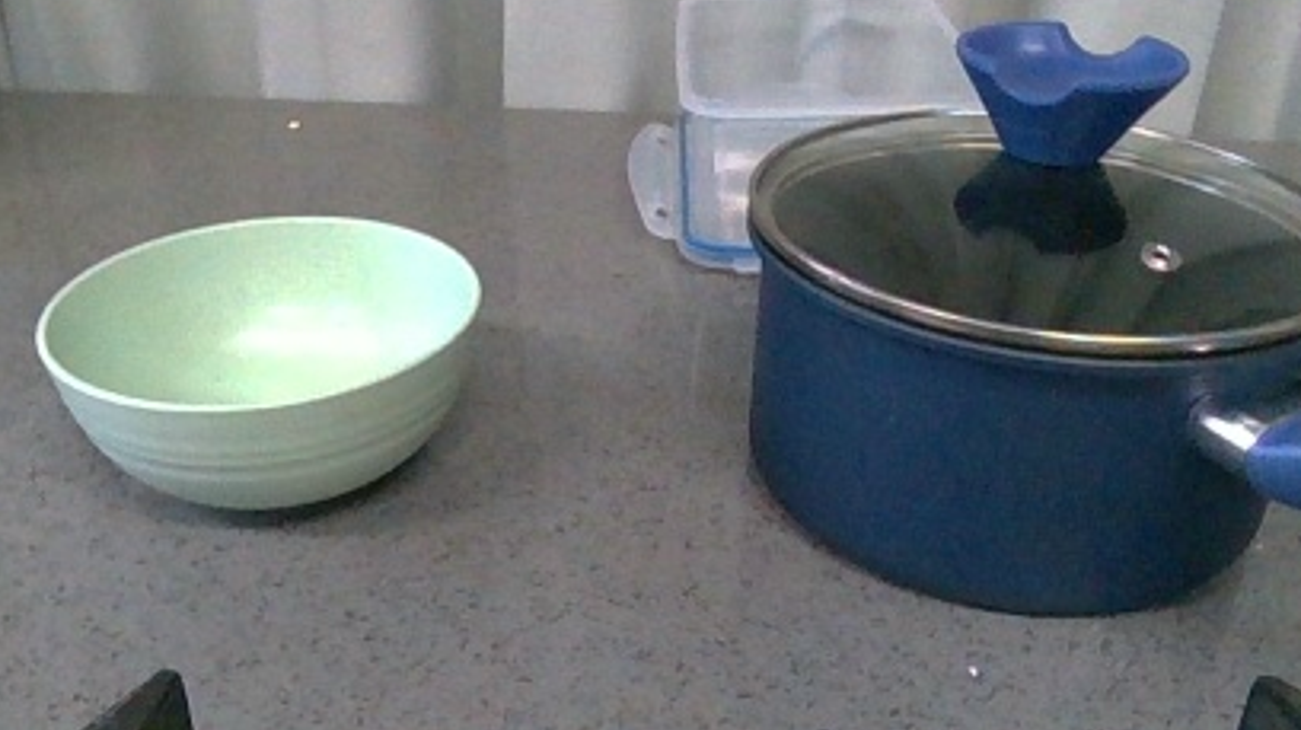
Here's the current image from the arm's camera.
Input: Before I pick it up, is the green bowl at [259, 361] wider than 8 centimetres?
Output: yep
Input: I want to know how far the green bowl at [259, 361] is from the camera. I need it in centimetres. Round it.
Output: 44
